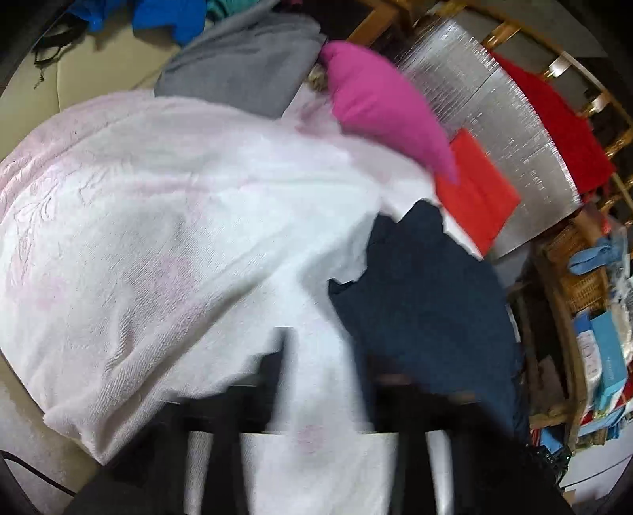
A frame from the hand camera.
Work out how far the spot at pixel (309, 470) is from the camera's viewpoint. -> 15.6cm
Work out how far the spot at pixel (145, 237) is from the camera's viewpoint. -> 17.4cm
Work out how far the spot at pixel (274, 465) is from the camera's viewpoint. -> 14.7cm
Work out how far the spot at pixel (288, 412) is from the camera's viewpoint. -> 17.4cm
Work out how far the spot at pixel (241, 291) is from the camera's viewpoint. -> 20.3cm
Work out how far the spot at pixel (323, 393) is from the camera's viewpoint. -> 19.5cm
